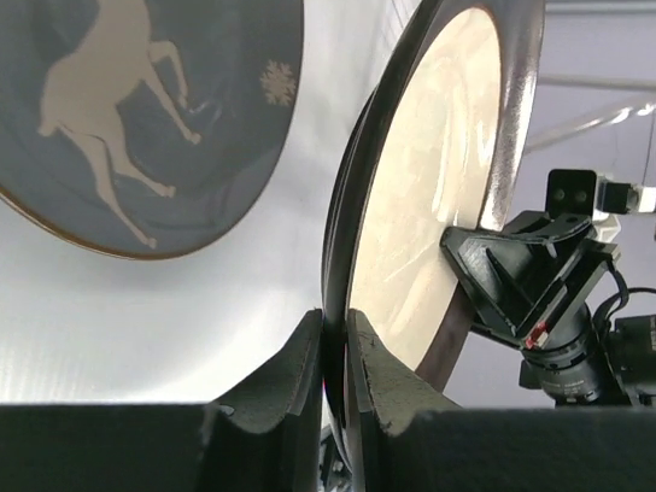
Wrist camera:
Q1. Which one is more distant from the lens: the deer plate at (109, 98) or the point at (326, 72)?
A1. point at (326, 72)

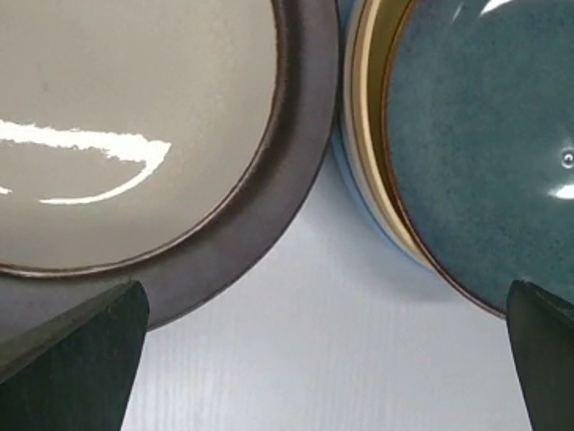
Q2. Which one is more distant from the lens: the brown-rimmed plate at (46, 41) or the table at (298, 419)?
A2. table

